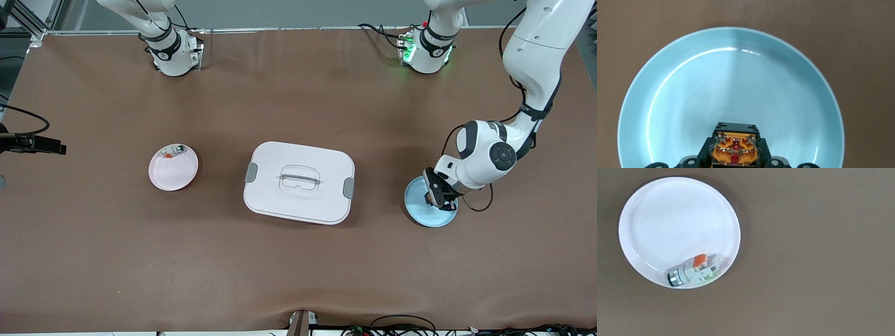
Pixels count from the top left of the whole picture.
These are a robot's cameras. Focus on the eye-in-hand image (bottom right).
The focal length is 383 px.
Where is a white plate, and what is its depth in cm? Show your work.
Position in the image: (667, 226)
Edges: (619, 241), (737, 219)
Size in pixels = sqrt((737 - 619)**2 + (241 - 219)**2) = 120 px
Real size ~ 18.1 cm
Depth = focal length * real size / size in pixels = 383 * 18.1 / 120 = 57.8 cm
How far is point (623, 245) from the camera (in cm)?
57.9
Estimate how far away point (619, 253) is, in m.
0.607
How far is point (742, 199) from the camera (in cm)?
57.8
